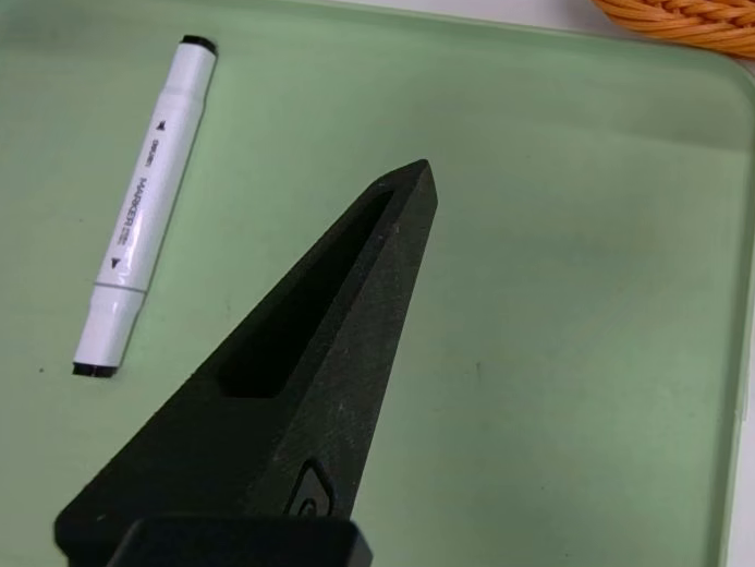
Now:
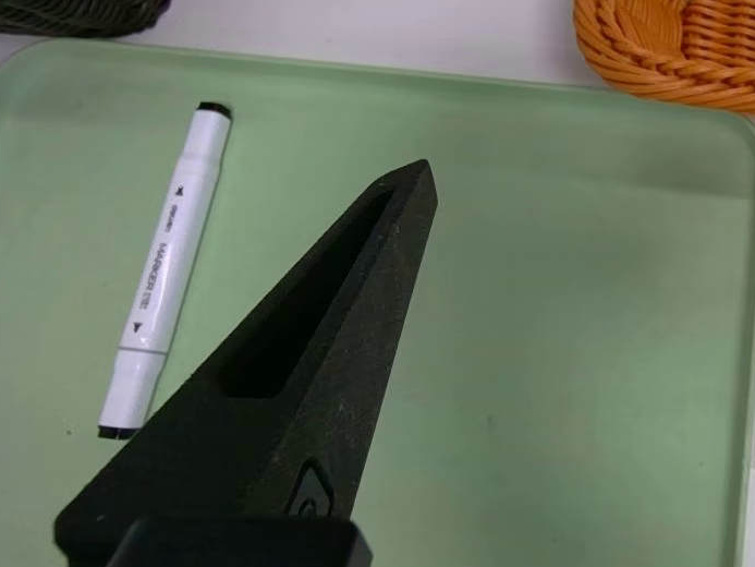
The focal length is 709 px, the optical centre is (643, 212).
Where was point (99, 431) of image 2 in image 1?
[74, 368]
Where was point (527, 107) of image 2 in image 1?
[524, 53]
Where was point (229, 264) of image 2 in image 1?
[212, 202]
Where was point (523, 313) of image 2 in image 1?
[515, 260]
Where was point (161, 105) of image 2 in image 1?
[142, 38]
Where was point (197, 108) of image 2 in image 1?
[181, 42]
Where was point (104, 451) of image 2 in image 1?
[78, 389]
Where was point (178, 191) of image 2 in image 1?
[159, 126]
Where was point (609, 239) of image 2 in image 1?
[604, 188]
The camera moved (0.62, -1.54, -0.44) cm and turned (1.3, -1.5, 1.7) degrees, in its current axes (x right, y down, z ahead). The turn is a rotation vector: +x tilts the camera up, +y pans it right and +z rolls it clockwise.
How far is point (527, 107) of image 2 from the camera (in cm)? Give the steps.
Match in image 1: (524, 53)
Lens distortion: small
Without the rotation = (524, 53) rotated by (-1.3, 1.5, -1.7) degrees = (539, 74)
Parallax in y = 74 − 107 = -33 px
Pixels from centre = 74 − 212 = -138 px
Depth = (focal length × move down − pixels from centre × move ahead) / parallax = (709 × (-1.54) − (-138) × (-0.44)) / (-33) = (-1091.86 − 60.72) / (-33) = -1152.58 / (-33) = 34.9 cm
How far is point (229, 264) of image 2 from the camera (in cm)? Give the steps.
Match in image 1: (212, 202)
Lens distortion: small
Without the rotation = (212, 202) rotated by (-1.3, 1.5, -1.7) degrees = (237, 230)
Parallax in y = 230 − 264 = -34 px
Pixels from centre = 230 − 212 = 18 px
Depth = (focal length × move down − pixels from centre × move ahead) / parallax = (709 × (-1.54) − 18 × (-0.44)) / (-34) = (-1091.86 − (-7.92)) / (-34) = -1083.94 / (-34) = 31.9 cm
